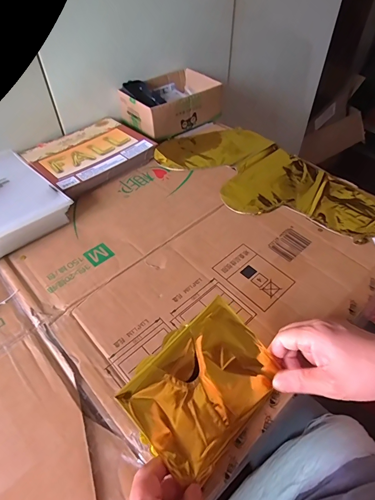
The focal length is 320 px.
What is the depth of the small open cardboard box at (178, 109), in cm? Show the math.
Edge pixels: (122, 118), (222, 88)
True span ≈ 22.3 cm
Apparent span = √((222 - 122)² + (118 - 88)²) = 104 px
Depth = focal length × true span / apparent span = 320 × 22.3 / 104 = 68.6 cm
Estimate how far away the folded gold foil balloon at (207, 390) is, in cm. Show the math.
Edge pixels: (259, 340), (152, 452)
True span ≈ 14.5 cm
Apparent span = √((259 - 152)² + (452 - 340)²) = 155 px
Depth = focal length × true span / apparent span = 320 × 14.5 / 155 = 29.9 cm
